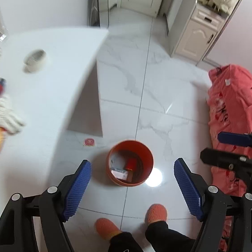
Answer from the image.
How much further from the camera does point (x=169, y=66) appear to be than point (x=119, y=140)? That's about 0.383 meters.
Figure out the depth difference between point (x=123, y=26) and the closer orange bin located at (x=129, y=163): Point (x=123, y=26) sits 0.759 meters further back.
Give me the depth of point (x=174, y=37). 1.279 meters.
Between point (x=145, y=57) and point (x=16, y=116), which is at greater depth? I'd go with point (x=145, y=57).
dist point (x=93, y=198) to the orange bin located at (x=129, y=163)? roughly 0.316 meters
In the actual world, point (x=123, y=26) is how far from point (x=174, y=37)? I'd say 0.761 meters.
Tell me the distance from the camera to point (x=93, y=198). Around 0.746 meters.
